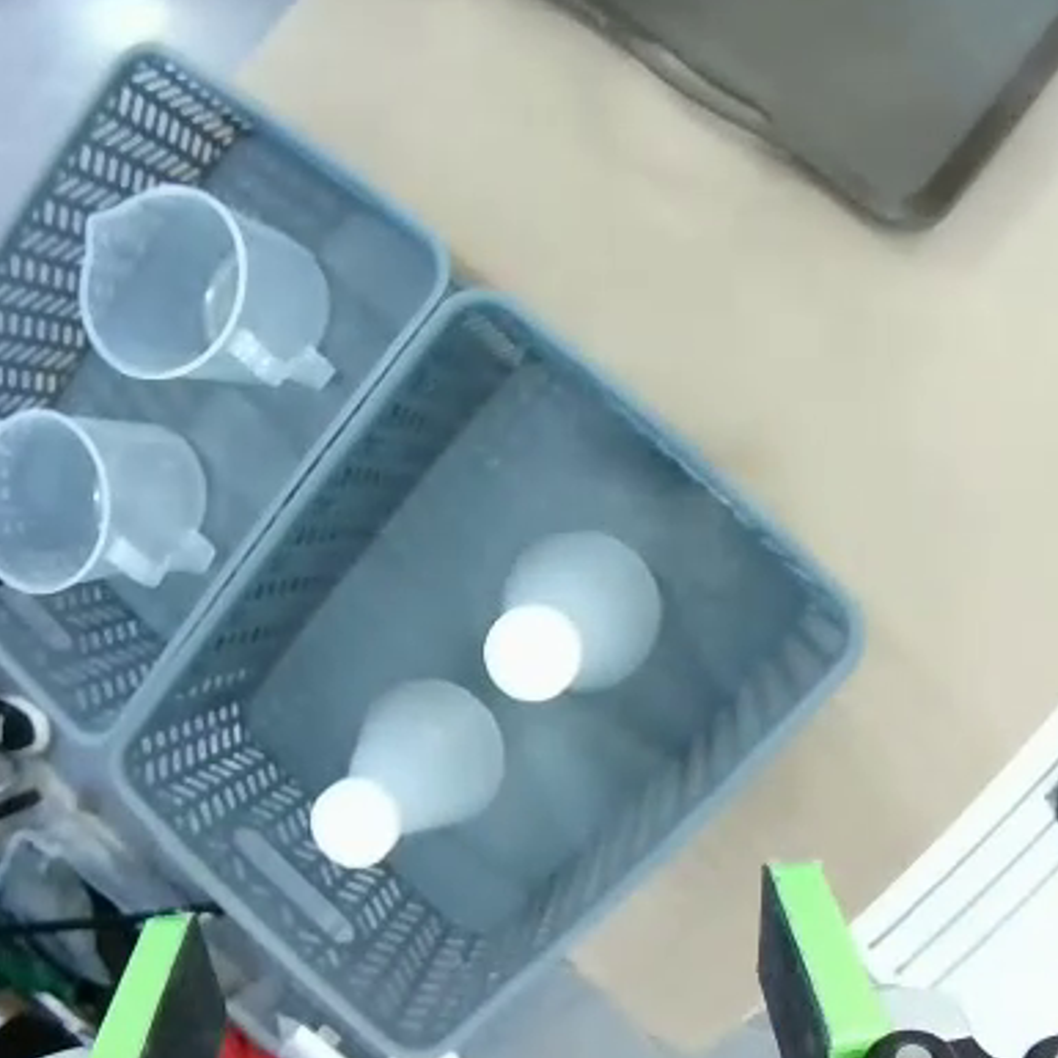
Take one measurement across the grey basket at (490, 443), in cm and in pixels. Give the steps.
Actual span ≈ 22.3 cm
Edges: (281, 518), (653, 864)
Apparent span = √((653 - 281)² + (864 - 518)²) = 508 px
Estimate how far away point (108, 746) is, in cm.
48.9
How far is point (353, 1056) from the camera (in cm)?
161.9
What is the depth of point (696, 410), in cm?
49.5
